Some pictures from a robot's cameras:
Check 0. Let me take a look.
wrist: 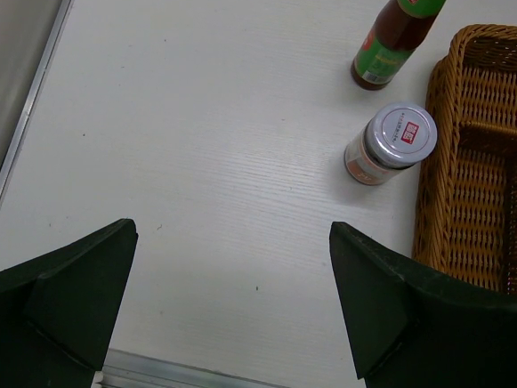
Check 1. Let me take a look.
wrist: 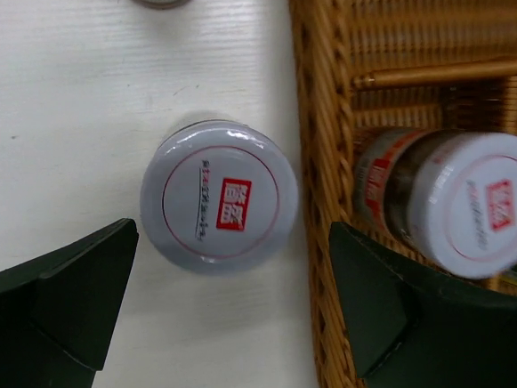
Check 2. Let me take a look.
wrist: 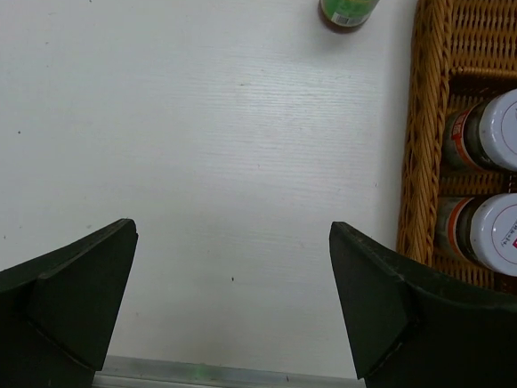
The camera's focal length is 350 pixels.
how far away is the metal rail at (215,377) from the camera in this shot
36.2 centimeters.
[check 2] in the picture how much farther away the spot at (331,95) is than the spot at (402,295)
28.0 centimeters.
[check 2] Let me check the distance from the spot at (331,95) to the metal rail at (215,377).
31.6 centimeters.
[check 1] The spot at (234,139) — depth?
12.8 centimeters.
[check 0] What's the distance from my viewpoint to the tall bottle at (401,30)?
33.6 centimeters.
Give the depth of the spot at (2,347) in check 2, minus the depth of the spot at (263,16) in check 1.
-13.8 centimeters.
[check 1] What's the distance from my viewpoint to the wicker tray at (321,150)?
17.4 centimeters.
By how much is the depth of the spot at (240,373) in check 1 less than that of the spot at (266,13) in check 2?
9.2 centimeters.
